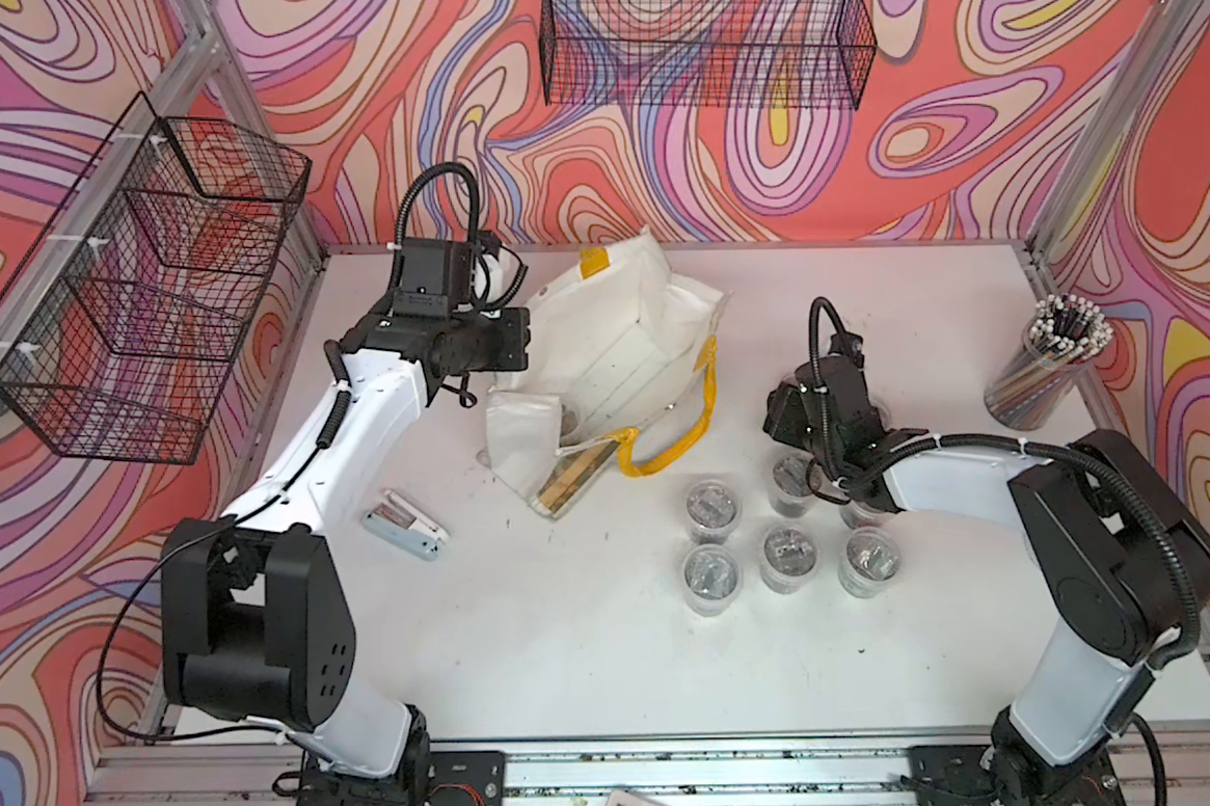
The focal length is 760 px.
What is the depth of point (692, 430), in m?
0.966
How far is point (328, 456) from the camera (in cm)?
50.2
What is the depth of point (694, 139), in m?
1.123
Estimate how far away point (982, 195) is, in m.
1.193
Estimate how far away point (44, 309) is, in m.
0.653
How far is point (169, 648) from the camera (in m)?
0.445
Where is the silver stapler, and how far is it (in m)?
(399, 524), 0.905 m
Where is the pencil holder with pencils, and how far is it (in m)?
(1032, 384), 0.953 m
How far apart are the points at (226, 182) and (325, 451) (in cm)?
64.9
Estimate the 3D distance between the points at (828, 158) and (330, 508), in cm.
89.7
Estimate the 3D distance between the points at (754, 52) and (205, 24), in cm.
68.9
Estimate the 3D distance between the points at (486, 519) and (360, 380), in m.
0.415
